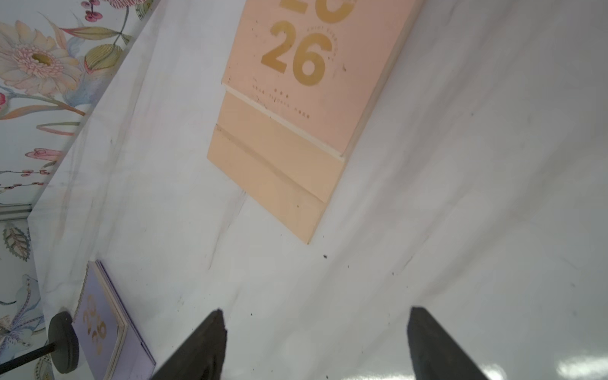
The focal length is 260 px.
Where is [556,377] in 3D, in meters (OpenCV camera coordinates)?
(0.144, 0.099, 0.141)

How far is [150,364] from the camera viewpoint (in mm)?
379

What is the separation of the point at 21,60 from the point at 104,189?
19.5 centimetres

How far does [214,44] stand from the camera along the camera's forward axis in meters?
0.29

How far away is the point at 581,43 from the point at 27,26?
22.09 inches

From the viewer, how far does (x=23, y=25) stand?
33.8cm

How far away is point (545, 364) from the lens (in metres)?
0.14

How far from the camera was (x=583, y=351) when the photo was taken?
13.4 centimetres

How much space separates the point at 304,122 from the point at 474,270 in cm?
15.7

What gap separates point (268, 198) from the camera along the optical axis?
0.824ft

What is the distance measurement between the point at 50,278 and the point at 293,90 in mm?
737

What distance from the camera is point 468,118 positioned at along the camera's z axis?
0.16 meters

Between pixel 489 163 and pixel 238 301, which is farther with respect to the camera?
pixel 238 301

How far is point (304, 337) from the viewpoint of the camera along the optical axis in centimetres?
23.4

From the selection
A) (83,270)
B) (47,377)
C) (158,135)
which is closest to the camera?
(158,135)

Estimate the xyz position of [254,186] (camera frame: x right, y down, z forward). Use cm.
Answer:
(-5.0, -0.4, 26.1)

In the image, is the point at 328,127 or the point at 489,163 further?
the point at 328,127

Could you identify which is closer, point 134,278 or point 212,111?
point 212,111

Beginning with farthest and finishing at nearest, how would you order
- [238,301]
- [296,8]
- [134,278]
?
1. [134,278]
2. [238,301]
3. [296,8]

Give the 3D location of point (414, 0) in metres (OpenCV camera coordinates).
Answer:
(0.071, -0.114, 0.160)

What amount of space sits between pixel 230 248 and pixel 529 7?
29.8 cm

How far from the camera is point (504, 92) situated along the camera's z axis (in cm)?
14.8

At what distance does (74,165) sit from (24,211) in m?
0.36
